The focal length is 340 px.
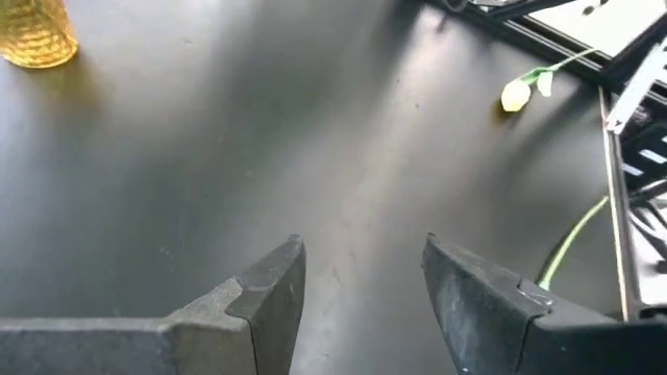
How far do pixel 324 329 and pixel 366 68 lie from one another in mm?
324

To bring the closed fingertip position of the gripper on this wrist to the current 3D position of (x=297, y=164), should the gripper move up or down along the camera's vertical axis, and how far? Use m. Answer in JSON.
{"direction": "up", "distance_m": 0.046}

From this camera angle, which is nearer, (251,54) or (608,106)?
(251,54)

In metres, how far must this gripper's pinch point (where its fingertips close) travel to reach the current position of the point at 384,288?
0.203

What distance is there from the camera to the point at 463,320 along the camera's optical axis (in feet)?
0.262

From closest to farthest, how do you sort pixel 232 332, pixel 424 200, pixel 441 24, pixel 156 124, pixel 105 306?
pixel 232 332 < pixel 105 306 < pixel 156 124 < pixel 424 200 < pixel 441 24

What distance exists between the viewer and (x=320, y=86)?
0.401m

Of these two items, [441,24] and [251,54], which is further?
[441,24]

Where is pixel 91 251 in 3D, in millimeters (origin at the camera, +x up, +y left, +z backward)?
(-46, 186, -254)

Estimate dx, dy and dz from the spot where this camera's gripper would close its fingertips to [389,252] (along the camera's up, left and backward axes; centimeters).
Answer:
(-3.9, -4.0, -20.8)

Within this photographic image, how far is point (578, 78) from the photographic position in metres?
0.573

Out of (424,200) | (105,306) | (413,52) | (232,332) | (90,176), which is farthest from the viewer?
(413,52)

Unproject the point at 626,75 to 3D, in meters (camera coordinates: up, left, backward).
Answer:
(0.193, -0.485, -0.558)

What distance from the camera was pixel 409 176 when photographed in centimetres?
36.8

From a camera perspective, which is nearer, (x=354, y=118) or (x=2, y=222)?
(x=2, y=222)

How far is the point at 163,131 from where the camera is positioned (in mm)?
319

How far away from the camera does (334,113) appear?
0.387 m

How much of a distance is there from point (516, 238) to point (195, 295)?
0.324 meters

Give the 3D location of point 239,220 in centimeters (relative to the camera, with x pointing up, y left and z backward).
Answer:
(-2.6, 8.5, -29.5)

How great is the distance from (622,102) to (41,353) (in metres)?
0.718

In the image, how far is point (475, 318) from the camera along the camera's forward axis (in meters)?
0.074

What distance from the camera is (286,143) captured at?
1.143 ft

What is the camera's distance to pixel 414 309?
0.296m

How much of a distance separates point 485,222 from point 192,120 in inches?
12.70

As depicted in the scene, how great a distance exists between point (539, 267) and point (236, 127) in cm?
34.8

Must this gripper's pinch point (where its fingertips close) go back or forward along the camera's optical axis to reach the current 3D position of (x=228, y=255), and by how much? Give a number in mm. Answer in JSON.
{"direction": "forward", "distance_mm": 169}
